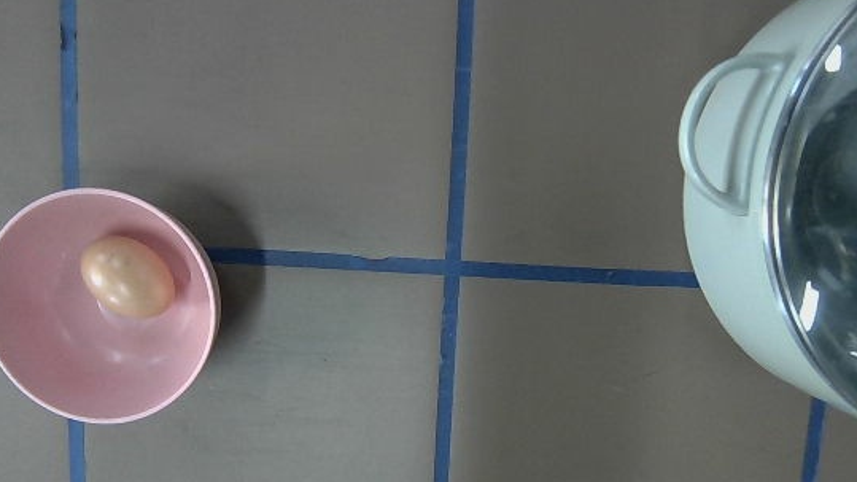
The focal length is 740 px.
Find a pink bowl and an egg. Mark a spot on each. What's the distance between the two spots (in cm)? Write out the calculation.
Pink bowl: at (96, 365), depth: about 45.1 cm
Egg: at (124, 272), depth: about 44.3 cm
Gap across the image: about 6.0 cm
Depth gap = 45.1 - 44.3 = 0.8 cm
Distance = sqrt(gap across the image^2 + depth gap^2) = sqrt(6.0^2 + 0.8^2) = 6.1 cm
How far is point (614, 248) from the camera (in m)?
0.46
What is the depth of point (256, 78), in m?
0.45
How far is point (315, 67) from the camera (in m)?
0.45
